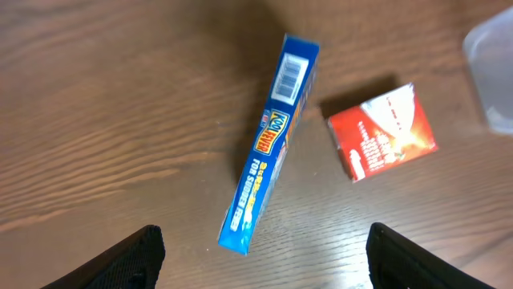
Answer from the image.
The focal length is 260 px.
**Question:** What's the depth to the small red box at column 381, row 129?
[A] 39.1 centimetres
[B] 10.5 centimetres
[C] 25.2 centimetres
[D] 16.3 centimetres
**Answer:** [C] 25.2 centimetres

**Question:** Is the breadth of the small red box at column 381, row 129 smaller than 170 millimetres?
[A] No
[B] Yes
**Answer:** [B] Yes

